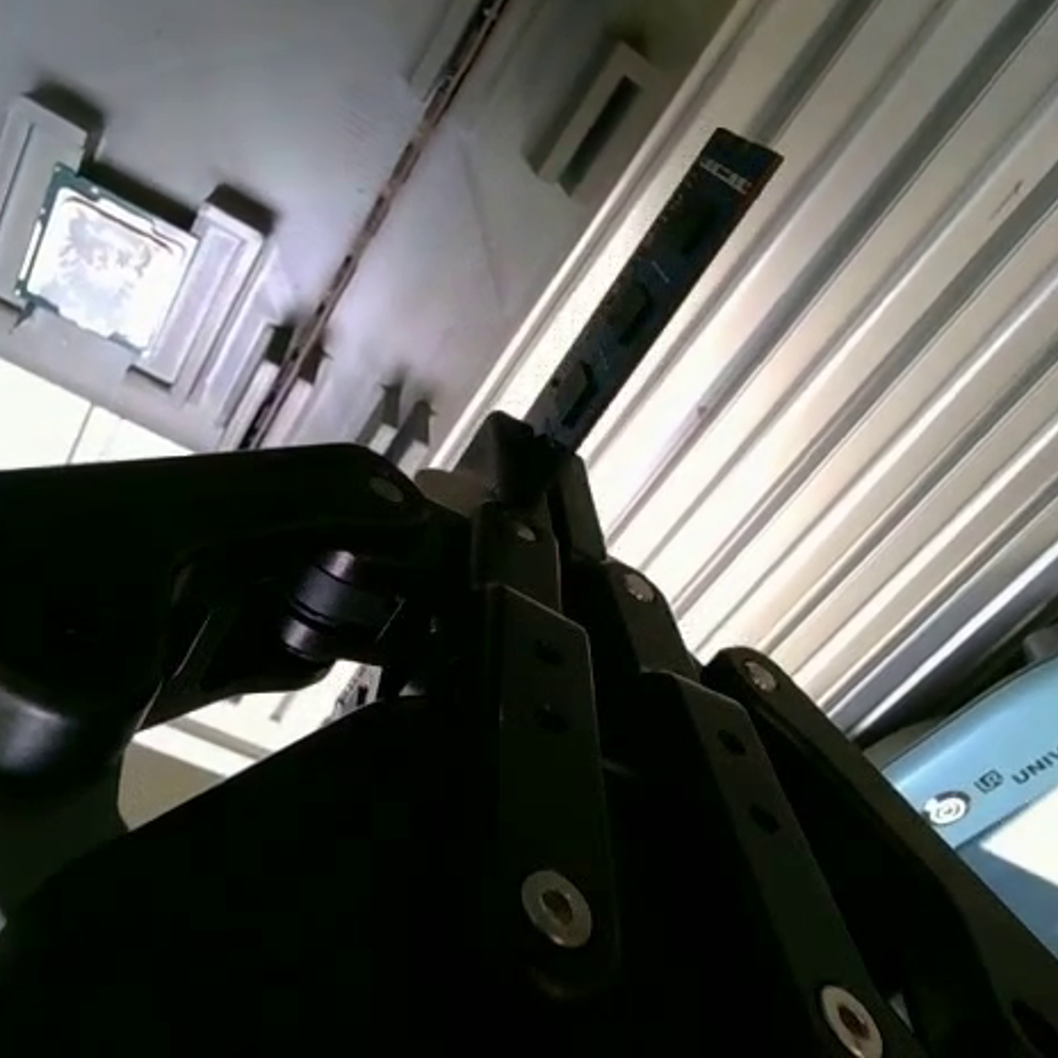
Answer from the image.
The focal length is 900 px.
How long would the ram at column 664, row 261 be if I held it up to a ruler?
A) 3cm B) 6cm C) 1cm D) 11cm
B)
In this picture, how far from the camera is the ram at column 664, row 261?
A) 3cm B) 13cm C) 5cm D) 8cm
B)
